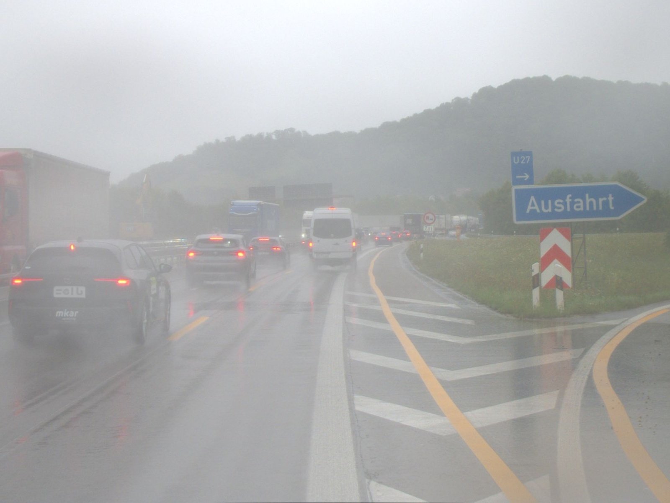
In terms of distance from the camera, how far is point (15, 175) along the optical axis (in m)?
40.5

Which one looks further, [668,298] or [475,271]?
[668,298]

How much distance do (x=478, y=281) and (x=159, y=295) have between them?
34.9 ft

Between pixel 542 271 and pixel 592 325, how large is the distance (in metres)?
1.43

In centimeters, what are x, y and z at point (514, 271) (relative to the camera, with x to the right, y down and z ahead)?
(358, 40, 2866)

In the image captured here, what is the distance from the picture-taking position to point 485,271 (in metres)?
28.7

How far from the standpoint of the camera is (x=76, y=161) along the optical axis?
58.1 ft

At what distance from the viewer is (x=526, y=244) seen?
28.6 metres

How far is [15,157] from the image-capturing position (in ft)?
137

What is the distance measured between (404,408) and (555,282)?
3.91 metres

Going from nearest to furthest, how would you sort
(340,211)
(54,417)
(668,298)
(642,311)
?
(54,417)
(642,311)
(668,298)
(340,211)

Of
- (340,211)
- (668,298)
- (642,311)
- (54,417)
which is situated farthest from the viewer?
(340,211)

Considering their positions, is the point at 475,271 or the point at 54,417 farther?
the point at 475,271

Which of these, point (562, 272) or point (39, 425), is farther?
point (562, 272)

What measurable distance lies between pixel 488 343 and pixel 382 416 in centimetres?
256

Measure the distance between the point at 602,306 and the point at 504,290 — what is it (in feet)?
6.37

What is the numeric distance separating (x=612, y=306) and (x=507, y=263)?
2.22 m

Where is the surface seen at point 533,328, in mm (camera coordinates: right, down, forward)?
(3947, 1524, 28534)

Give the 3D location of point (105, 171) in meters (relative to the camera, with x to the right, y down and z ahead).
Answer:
(-2.84, -0.98, 17.71)

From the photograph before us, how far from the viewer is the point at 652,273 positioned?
2819 cm

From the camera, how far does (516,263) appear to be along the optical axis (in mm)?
28588

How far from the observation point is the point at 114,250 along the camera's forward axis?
58.2ft

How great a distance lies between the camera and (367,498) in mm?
8332
